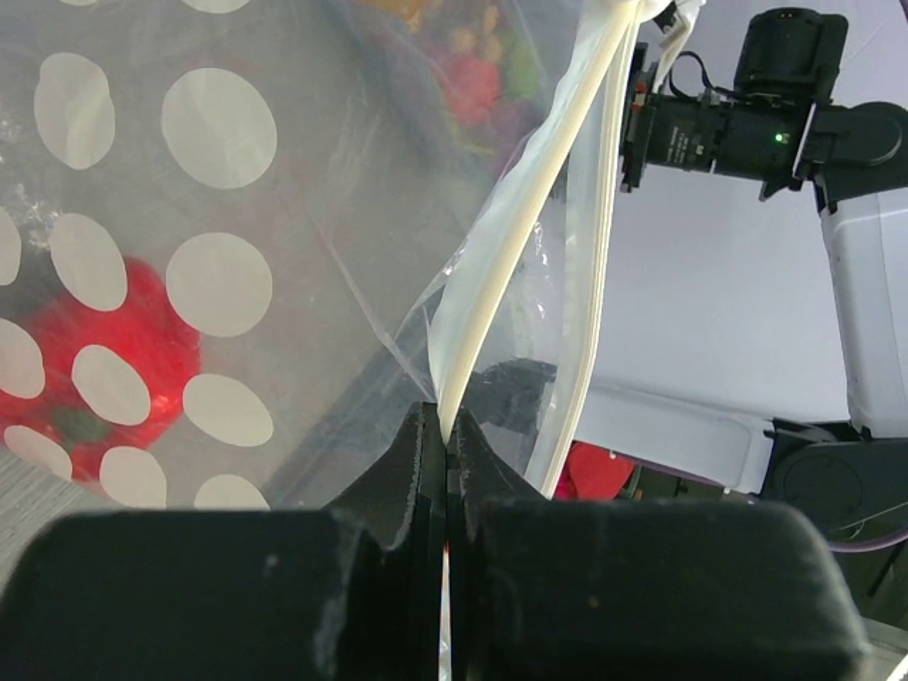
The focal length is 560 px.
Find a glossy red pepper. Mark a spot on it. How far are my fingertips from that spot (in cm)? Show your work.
Where the fingertips would meet: pixel (442, 412), depth: about 14.9 cm
Glossy red pepper: pixel (149, 336), depth: about 27.9 cm
Ahead = object depth - fingertip depth = 27.9 - 14.9 = 13.0 cm
Right of the fingertips: about -15.1 cm
Down from the fingertips: about -2.2 cm
Straight-line distance = sqrt(ahead^2 + right^2 + down^2) = sqrt(13.0^2 + (-15.1)^2 + (-2.2)^2) = 20.0 cm
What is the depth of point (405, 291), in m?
0.332
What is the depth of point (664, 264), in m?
0.715
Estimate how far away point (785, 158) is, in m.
0.426
